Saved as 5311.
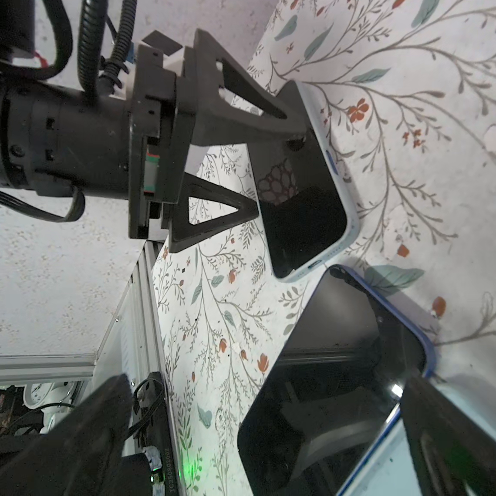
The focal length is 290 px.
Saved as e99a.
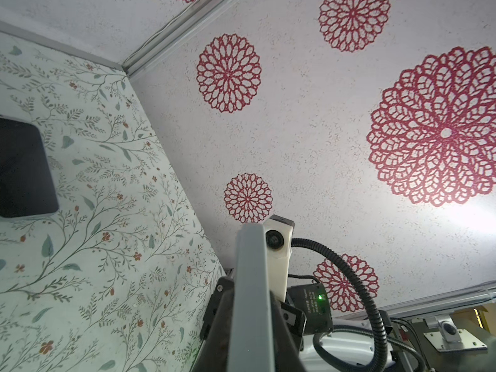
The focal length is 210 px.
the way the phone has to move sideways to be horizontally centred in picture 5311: left.
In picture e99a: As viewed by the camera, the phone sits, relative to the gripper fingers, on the left.
